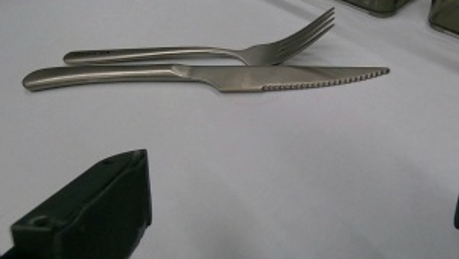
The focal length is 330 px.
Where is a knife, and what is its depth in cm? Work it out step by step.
Location: (231, 79)
Endpoints: (26, 77), (364, 79)
Size in pixels = √((364 - 26)² + (79 - 77)²) = 338 px
Real size ≈ 21.7 cm
Distance from the camera = focal length × real size / size in pixels = 330 × 21.7 / 338 = 21.2 cm
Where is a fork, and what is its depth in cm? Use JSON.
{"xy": [263, 55], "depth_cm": 20.4}
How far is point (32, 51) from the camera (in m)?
0.251
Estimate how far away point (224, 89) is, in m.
0.190
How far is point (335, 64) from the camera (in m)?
0.195
